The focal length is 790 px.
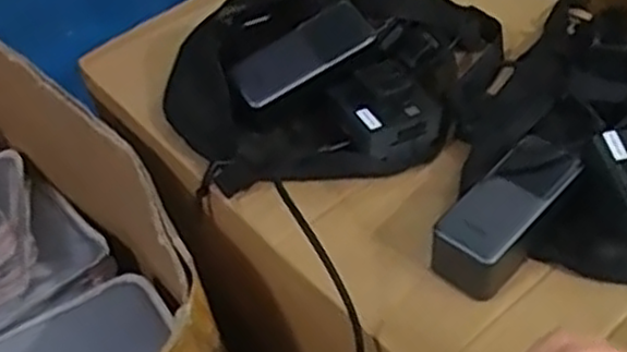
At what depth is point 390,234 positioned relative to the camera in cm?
62.5

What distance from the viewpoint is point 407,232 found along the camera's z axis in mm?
625

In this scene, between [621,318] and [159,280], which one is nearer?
[621,318]

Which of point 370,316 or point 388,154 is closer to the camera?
point 370,316

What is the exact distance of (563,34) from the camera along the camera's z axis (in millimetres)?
723

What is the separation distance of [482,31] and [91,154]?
0.574 m

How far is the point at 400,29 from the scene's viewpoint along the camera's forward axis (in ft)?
2.343

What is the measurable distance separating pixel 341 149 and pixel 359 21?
130mm

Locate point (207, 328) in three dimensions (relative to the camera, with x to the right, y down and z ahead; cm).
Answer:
(-8.0, 11.6, 60.7)

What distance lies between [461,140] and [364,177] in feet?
0.315

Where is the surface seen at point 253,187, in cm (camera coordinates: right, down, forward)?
(-4.9, 1.0, 65.2)

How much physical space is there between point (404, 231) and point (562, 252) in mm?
122

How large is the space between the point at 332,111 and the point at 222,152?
0.339 feet

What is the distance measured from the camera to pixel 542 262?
0.583 m

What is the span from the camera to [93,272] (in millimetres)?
904

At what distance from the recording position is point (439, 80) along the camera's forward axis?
69.2 cm

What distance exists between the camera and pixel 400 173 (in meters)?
0.667

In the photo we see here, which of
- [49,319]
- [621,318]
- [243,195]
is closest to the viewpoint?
[621,318]

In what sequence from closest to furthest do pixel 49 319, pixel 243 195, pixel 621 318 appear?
pixel 621 318
pixel 243 195
pixel 49 319

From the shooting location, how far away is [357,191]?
660 mm

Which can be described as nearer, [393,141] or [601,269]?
[601,269]

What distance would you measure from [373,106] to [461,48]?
14.9cm

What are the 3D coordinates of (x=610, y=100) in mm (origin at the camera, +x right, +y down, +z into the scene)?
(250, -63, 654)
